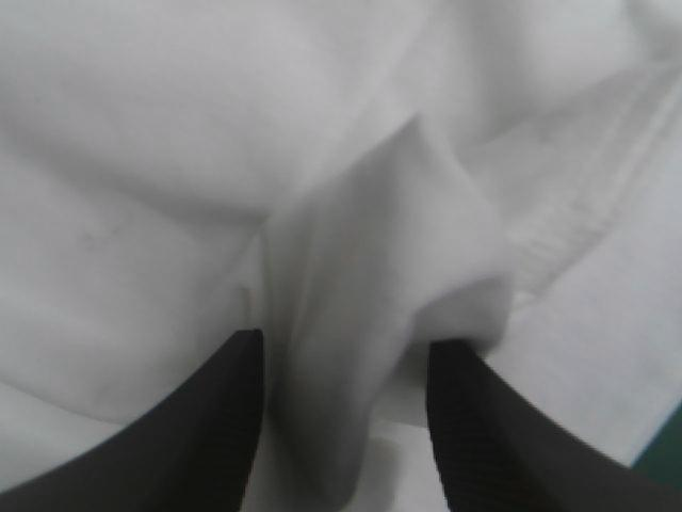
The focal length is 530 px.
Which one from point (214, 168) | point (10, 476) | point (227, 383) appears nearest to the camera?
point (227, 383)

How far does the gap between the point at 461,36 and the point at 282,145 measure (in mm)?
47

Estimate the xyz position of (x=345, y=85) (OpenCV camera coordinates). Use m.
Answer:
(0.001, -0.033, 0.121)

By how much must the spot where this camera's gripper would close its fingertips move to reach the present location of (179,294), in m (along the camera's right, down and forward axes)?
(-0.045, -0.015, 0.021)

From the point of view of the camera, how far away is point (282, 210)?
0.415ft

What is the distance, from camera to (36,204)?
13.5 cm

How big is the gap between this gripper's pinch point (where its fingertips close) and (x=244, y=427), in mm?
28

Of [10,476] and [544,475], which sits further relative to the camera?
[10,476]

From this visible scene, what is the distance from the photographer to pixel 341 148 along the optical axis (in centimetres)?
11.9

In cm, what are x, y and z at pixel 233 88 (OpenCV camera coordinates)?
(-2.5, -3.3, 12.3)

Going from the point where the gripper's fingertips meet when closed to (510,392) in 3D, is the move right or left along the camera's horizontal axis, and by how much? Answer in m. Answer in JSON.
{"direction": "right", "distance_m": 0.028}

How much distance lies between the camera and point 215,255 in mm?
141

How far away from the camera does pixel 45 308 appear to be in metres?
0.145

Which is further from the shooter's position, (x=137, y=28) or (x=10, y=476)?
(x=10, y=476)

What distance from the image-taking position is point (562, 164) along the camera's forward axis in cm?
11.3

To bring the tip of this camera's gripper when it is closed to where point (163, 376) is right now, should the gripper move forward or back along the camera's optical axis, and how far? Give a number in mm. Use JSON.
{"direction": "forward", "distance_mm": 29}

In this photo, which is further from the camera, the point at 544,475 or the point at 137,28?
the point at 137,28

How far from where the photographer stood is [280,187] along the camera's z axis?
0.124 meters

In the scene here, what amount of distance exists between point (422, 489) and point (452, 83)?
0.391 feet

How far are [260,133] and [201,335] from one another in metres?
0.060

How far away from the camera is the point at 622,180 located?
4.41 inches

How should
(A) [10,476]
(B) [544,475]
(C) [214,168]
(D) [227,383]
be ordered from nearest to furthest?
(B) [544,475] → (D) [227,383] → (C) [214,168] → (A) [10,476]

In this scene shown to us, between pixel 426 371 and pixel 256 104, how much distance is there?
7.4cm

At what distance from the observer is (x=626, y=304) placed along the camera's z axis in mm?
124

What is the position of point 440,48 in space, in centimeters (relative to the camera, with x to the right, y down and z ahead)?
(2.2, -4.1, 11.7)
